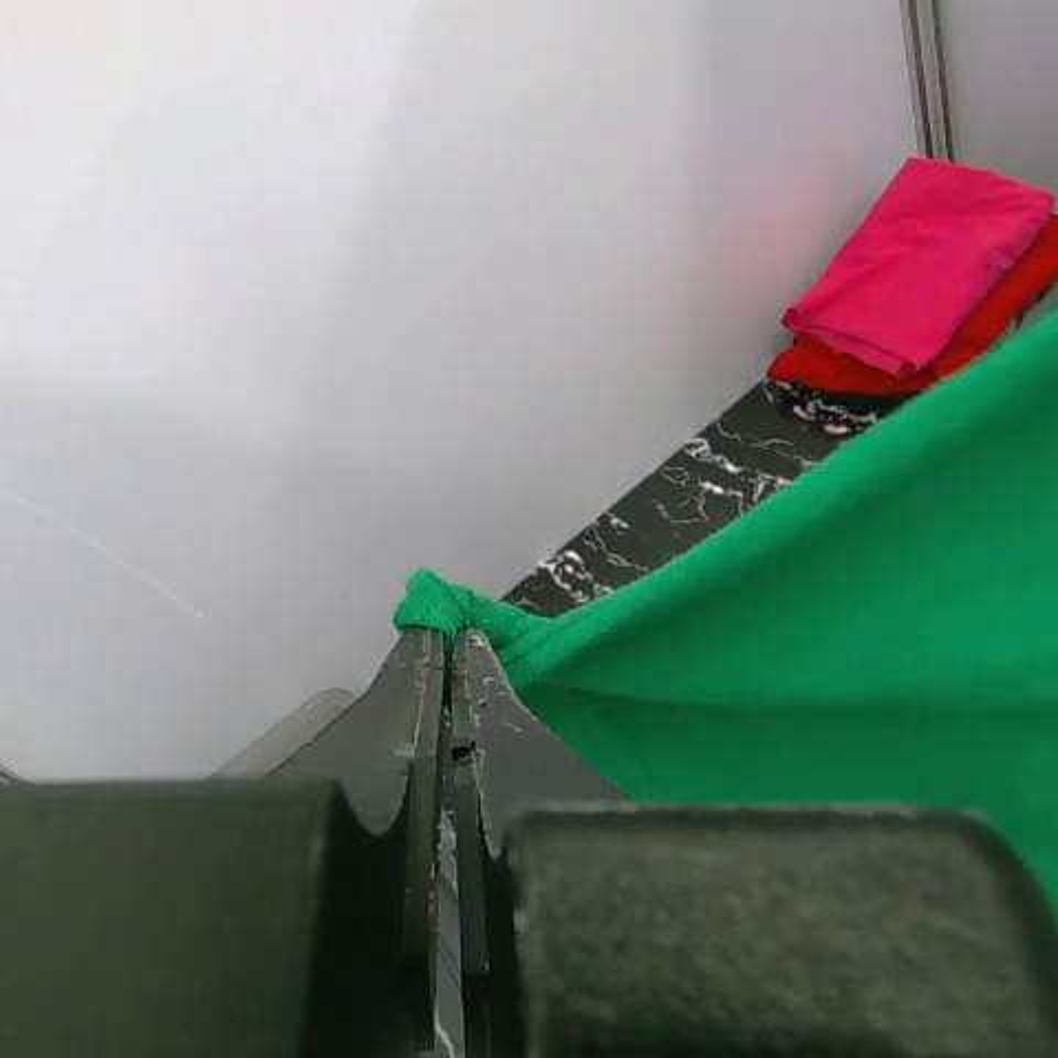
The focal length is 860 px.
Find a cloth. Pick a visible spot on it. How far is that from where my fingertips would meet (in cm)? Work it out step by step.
Where the fingertips would meet: at (450, 648), depth: about 14.9 cm
Cloth: at (951, 225), depth: about 85.3 cm
Ahead = object depth - fingertip depth = 85.3 - 14.9 = 70.4 cm
Right of the fingertips: about 49.2 cm
Down from the fingertips: about -33.1 cm
Distance = sqrt(ahead^2 + right^2 + down^2) = sqrt(70.4^2 + 49.2^2 + (-33.1)^2) = 92.0 cm
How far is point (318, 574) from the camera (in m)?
0.853
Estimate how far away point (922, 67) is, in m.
0.925
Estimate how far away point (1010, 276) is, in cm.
83.4
